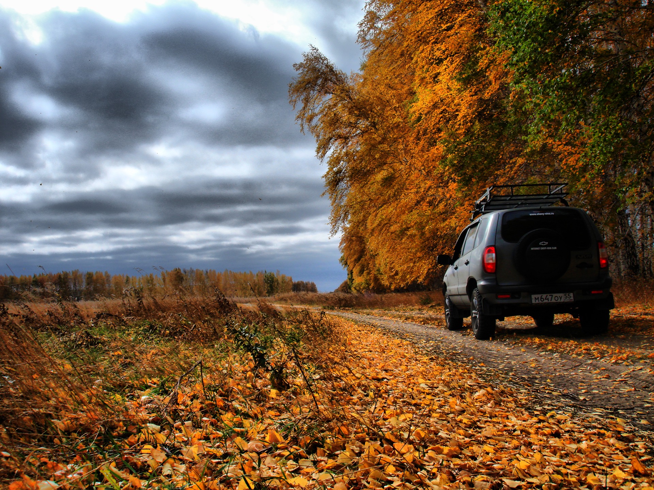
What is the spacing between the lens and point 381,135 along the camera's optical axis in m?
17.2

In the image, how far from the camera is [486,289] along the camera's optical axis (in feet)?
20.8

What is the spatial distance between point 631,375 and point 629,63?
6924mm

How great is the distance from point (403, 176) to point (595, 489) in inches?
581

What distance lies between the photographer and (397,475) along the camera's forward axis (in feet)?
6.79

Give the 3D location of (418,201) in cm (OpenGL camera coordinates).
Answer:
(360, 170, -1465)

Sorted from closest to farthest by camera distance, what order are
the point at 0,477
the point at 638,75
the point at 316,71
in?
the point at 0,477 < the point at 638,75 < the point at 316,71

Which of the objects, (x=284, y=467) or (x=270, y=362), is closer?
(x=284, y=467)

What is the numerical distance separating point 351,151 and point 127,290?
12.4 metres

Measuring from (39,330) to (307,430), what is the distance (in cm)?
730

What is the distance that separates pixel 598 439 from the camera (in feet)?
8.92

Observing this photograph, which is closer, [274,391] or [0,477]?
[0,477]

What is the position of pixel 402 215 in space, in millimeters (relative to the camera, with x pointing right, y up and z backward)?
(3047, 1171, -14945)

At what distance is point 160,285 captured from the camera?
10508 millimetres

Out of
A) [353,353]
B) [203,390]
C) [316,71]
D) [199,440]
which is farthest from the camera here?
[316,71]

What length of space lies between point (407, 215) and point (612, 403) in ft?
36.0

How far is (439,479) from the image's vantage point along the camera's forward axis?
6.61 ft

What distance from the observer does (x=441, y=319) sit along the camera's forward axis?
11703mm

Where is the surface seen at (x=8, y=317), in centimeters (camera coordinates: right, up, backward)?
(-566, -129, -660)

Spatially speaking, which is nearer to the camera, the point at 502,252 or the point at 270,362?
the point at 270,362

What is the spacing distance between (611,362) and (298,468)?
15.6 ft

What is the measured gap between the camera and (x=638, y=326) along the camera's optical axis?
22.4ft

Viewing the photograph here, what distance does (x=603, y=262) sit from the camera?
6.20 meters
